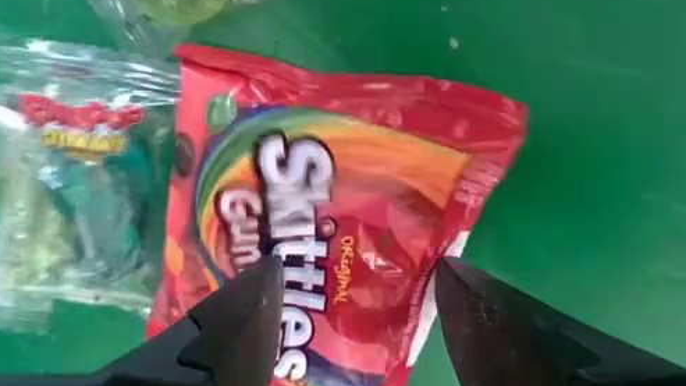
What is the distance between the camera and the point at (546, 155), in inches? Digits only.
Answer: 4.1
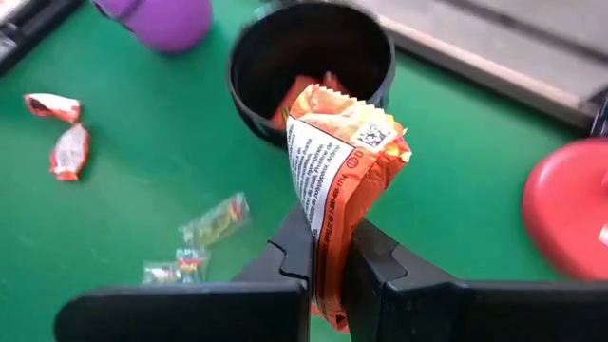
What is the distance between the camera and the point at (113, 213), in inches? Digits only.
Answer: 14.4
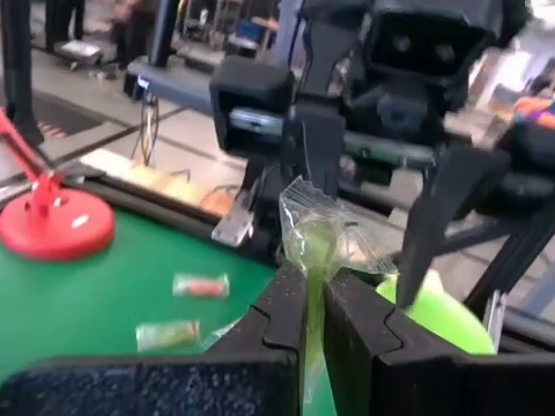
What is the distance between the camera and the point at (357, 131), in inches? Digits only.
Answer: 7.7
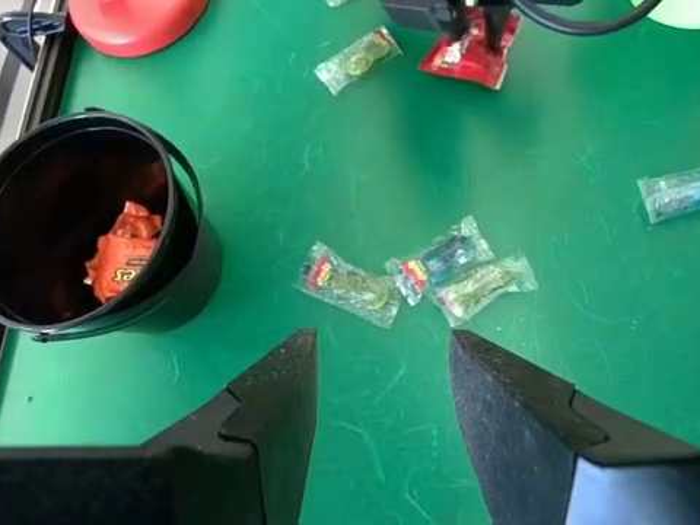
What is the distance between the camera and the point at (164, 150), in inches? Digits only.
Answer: 11.3
